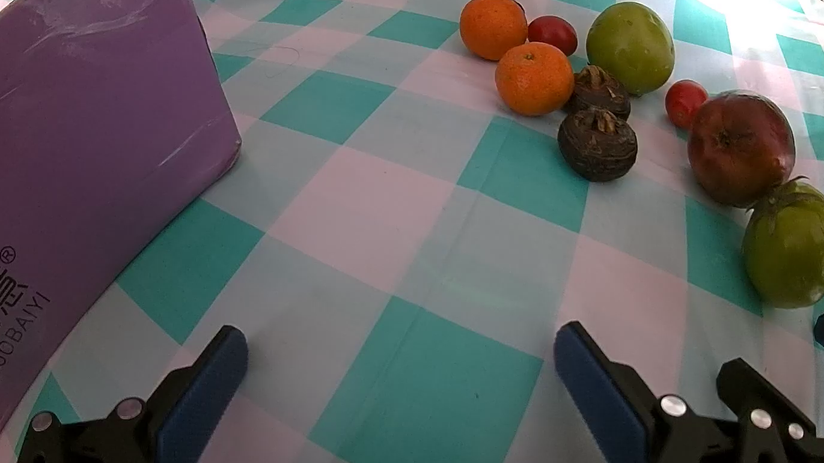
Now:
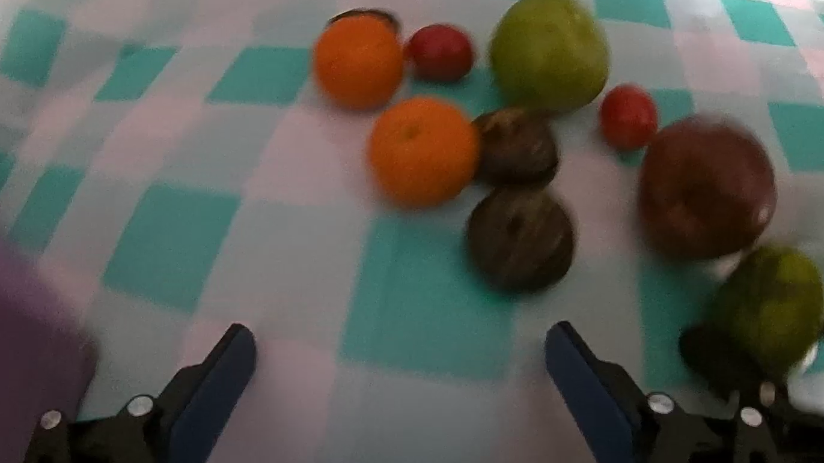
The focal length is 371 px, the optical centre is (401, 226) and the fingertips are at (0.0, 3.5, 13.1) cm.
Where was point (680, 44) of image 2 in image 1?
[736, 66]
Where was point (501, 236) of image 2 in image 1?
[584, 128]
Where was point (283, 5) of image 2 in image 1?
out of view
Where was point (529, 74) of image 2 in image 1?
[612, 55]
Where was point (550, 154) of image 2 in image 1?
[624, 105]
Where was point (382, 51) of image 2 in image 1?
[512, 19]
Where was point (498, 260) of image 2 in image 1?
[581, 143]
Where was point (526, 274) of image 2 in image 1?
[601, 155]
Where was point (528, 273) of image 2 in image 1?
[602, 155]
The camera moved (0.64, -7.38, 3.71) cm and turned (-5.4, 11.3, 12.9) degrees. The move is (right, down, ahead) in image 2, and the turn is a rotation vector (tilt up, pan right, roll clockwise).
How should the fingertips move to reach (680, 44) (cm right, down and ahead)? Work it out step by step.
Match in image 1: (736, 66)
Lens distortion: too large to triangulate
Depth ≈ 16.0 cm
Right of the camera ≈ 17.3 cm
Down from the camera ≈ -11.3 cm
Offset = (right, down, depth) − fingertips = (17.3, -11.3, 16.0) − (0.0, 3.5, 13.1) = (17.3, -14.8, 2.9) cm
Would closing now pinch that exact spot? no
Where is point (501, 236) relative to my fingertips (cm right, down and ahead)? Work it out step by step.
Match in image 1: (584, 128)
Lens distortion: too large to triangulate
Depth ≈ 11.4 cm
Right of the camera = (x − centre x) × depth ÷ focal length = (501 − 401) × 11.4 ÷ 371 = 3.1 cm
Down from the camera = (y − centre y) × depth ÷ focal length = (236 − 226) × 11.4 ÷ 371 = 0.3 cm
Offset = (right, down, depth) − fingertips = (3.1, 0.3, 11.4) − (0.0, 3.5, 13.1) = (3.1, -3.2, -1.7) cm
Would closing now pinch that exact spot? no
